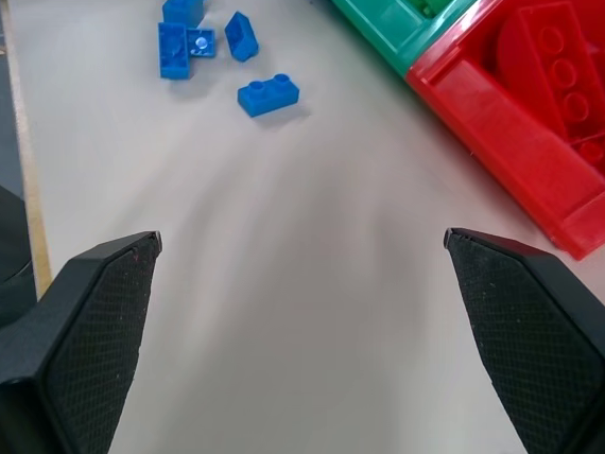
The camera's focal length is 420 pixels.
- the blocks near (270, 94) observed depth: 226 mm
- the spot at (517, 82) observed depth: 210 mm
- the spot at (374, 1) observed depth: 241 mm
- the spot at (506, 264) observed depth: 80 mm
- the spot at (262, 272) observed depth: 170 mm
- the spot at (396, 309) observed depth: 167 mm
